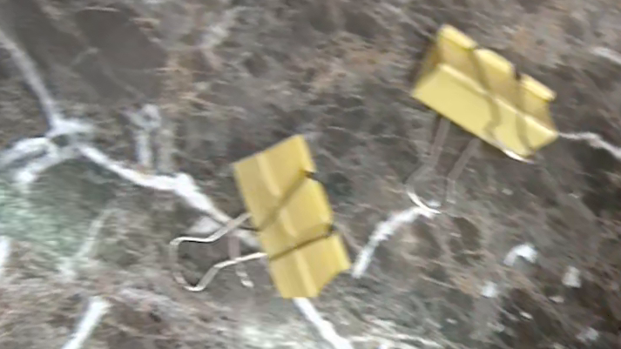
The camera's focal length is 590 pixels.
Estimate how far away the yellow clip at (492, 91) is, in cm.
22.6
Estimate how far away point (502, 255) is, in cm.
23.4
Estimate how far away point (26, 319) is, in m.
0.21
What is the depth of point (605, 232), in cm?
24.1
